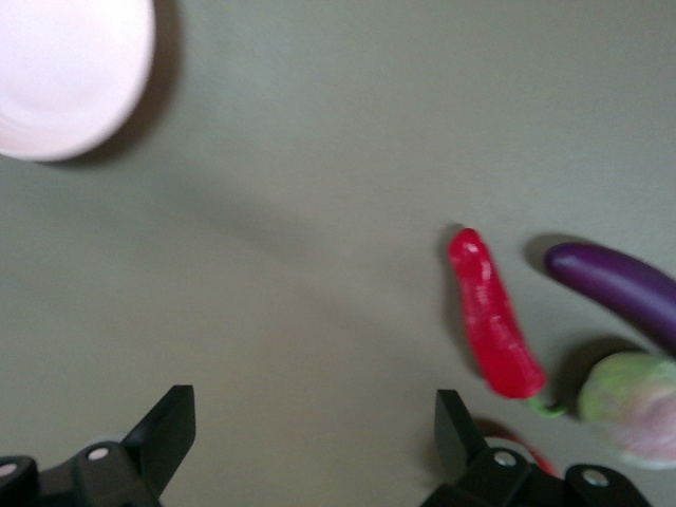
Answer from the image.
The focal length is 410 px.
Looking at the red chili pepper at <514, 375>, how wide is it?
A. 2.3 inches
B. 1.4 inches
B. 1.4 inches
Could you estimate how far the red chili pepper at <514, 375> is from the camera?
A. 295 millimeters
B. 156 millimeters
A. 295 millimeters
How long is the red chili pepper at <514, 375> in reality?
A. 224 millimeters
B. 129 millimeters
B. 129 millimeters
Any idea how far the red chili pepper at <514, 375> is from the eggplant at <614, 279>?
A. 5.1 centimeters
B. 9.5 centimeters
B. 9.5 centimeters
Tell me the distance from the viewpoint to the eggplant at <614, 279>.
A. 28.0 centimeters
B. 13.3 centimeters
A. 28.0 centimeters
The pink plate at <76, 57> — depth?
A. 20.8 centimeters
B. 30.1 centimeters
B. 30.1 centimeters
